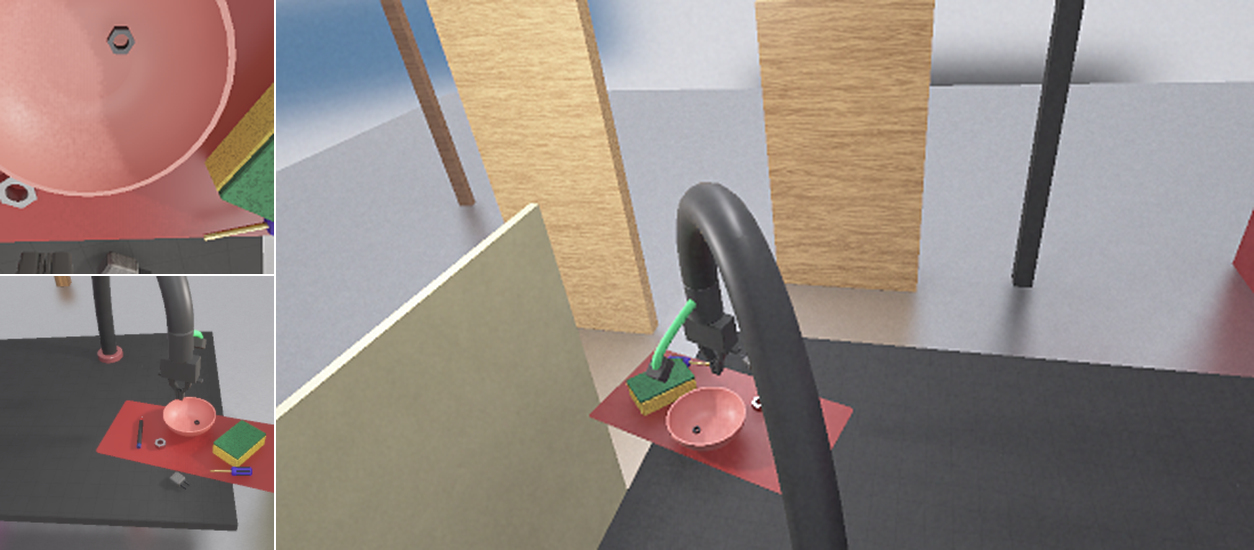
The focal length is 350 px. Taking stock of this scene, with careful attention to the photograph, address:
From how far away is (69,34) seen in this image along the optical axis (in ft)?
0.626

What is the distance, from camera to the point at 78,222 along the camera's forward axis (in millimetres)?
272

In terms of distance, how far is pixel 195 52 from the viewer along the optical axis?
18.8 centimetres

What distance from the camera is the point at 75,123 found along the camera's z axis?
0.216 metres

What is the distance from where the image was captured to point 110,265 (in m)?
0.282
